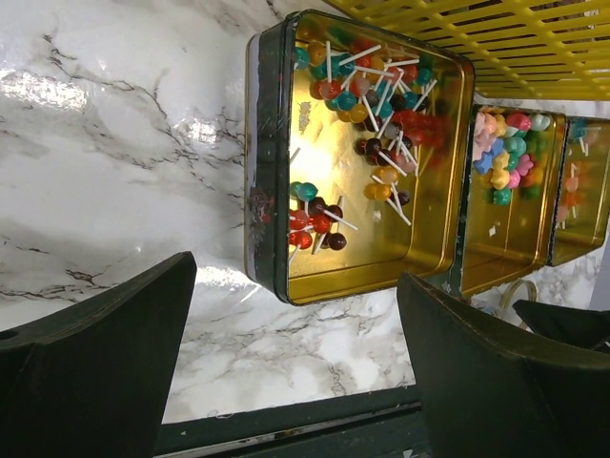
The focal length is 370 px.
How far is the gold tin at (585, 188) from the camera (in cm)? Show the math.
True size ≈ 18.2 cm
Edge pixels: (576, 258), (595, 119)
Size in pixels = √((595 - 576)² + (258 - 119)²) = 140 px
Depth = focal length × true size / size in pixels = 370 × 18.2 / 140 = 48.1 cm
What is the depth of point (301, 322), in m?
0.305
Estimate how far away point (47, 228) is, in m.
0.195
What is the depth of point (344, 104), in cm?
27.2
